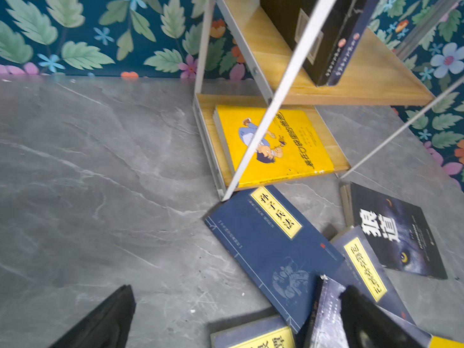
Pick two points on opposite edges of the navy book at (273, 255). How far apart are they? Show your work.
Physical size ≈ 12.8 cm
Opposite edges: (249, 276), (312, 225)
Apparent size = √((312 − 249)² + (276 − 225)²) = 81 px
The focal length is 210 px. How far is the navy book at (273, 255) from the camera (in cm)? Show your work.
Depth = focal length × physical size ÷ apparent size = 210 × 12.8 ÷ 81 = 33.2 cm
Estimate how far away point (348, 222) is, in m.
0.417
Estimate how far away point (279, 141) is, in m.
0.400
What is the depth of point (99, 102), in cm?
37.8
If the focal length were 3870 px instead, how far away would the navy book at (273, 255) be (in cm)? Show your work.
Depth = focal length × physical size ÷ apparent size = 3870 × 12.8 ÷ 81 = 611.6 cm
